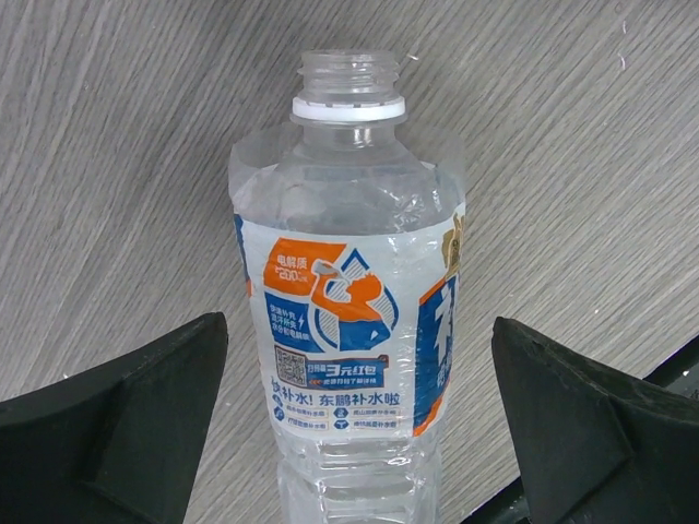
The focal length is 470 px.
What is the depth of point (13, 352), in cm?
20.9
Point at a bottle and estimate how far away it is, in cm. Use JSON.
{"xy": [351, 206], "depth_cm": 11.6}
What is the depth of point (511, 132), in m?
0.169
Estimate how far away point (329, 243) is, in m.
0.116
